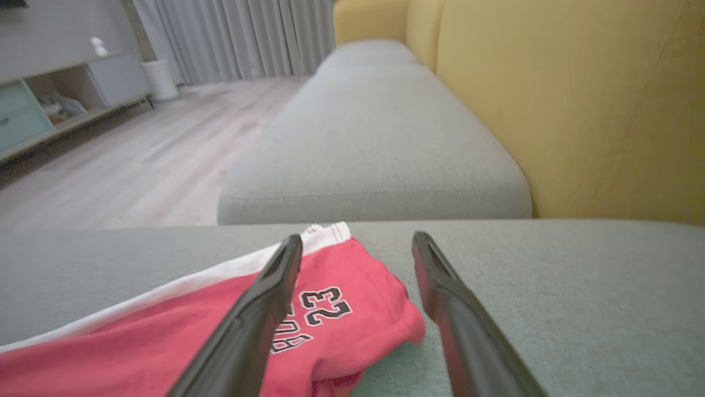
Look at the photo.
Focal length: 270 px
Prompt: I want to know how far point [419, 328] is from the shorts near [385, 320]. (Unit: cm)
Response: Straight line: 2.2 cm.

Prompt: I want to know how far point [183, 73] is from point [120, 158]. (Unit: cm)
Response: Straight line: 228.4 cm.

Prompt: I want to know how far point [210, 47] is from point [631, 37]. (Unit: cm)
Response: Straight line: 386.7 cm.

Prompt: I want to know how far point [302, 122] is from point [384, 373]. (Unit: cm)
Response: Straight line: 58.5 cm.

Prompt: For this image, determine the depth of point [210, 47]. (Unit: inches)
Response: That's 121.3 in.

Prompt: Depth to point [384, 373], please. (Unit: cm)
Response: Maybe 17.0 cm.

